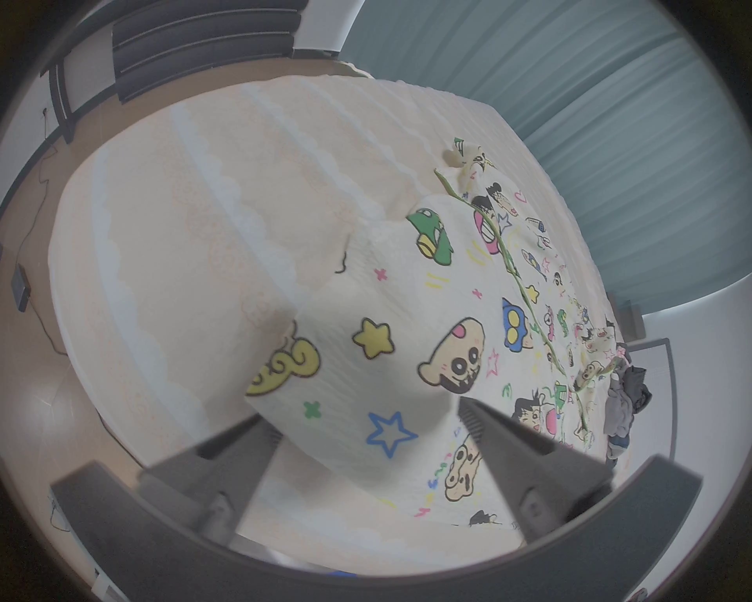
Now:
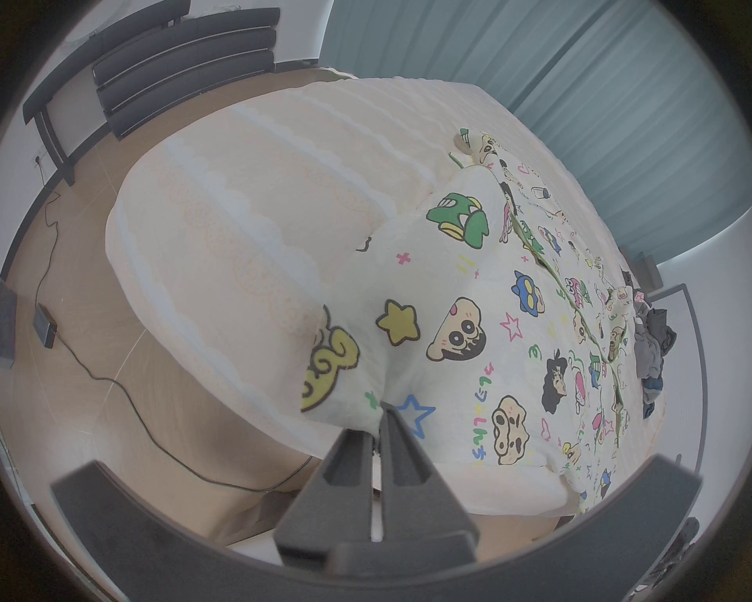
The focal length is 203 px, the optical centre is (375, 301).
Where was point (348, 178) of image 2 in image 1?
[241, 221]
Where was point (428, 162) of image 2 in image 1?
[383, 193]
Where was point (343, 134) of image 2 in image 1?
[271, 149]
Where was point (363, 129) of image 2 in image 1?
[306, 140]
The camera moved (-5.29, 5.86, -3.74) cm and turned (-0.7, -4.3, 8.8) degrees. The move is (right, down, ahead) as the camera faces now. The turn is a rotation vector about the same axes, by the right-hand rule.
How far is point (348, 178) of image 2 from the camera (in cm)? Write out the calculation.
In image 1: (241, 221)
Lens distortion: too large to triangulate
Depth by eye ≈ 13.9 cm
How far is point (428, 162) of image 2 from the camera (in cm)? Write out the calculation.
In image 1: (383, 193)
Lens distortion: too large to triangulate
Depth by eye ≈ 18.7 cm
